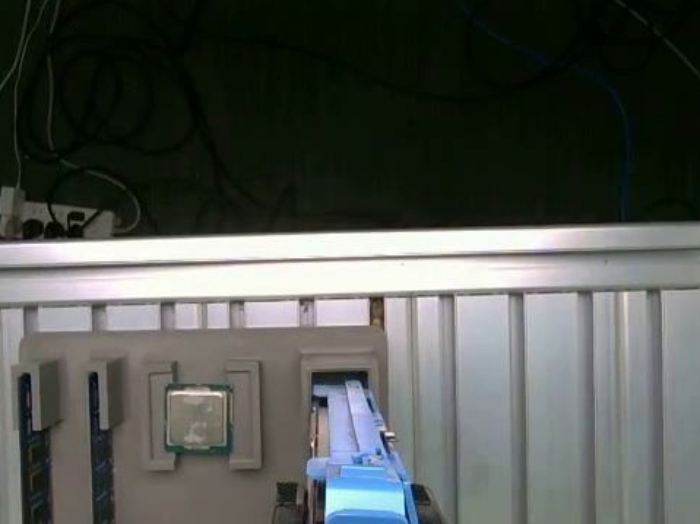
* **the processor chip at 196,409 grasp width:** 3.4 cm
